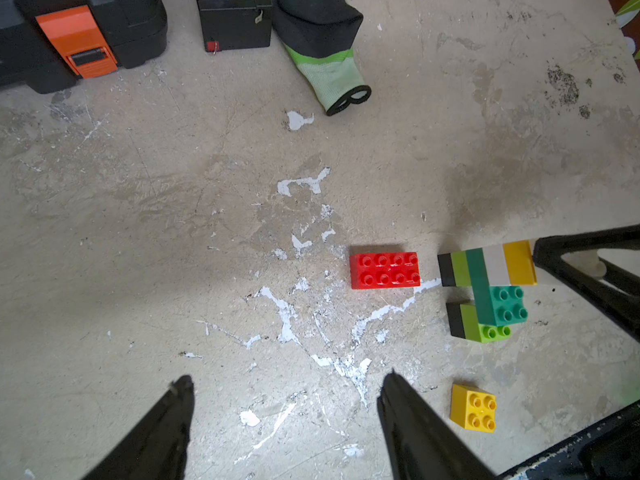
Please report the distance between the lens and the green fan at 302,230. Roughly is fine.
Not in the image.
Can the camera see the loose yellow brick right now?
Yes.
